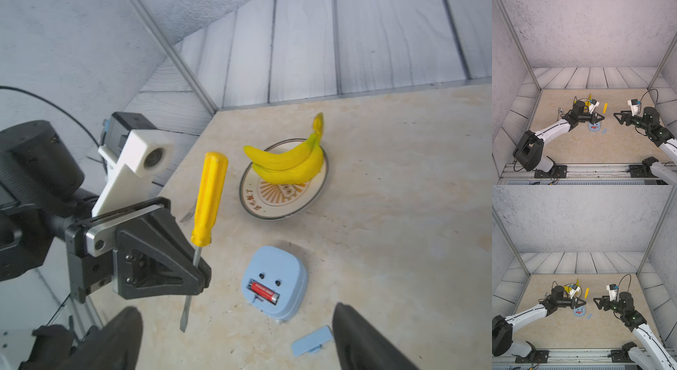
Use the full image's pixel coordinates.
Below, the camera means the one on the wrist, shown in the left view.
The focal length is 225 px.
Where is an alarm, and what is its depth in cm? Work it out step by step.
Position in the image: (282, 273)
Edge pixels: (247, 269), (303, 297)
Size in the image = √((303 - 247)² + (297 - 269)²) = 63 px
Actual size ≈ 9.4 cm
Depth = focal length · actual size / size in the image = 225 · 9.4 / 63 = 33.6 cm
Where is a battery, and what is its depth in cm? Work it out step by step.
Position in the image: (263, 293)
Edge pixels: (250, 284), (277, 300)
Size in the image = √((277 - 250)² + (300 - 284)²) = 31 px
Actual size ≈ 4.9 cm
Depth = focal length · actual size / size in the image = 225 · 4.9 / 31 = 35.6 cm
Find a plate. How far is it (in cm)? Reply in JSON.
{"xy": [250, 197], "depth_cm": 49.0}
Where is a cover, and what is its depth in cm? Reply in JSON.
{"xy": [312, 345], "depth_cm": 29.9}
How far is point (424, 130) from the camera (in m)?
0.386
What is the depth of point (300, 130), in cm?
55.2
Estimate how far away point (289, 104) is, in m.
0.638
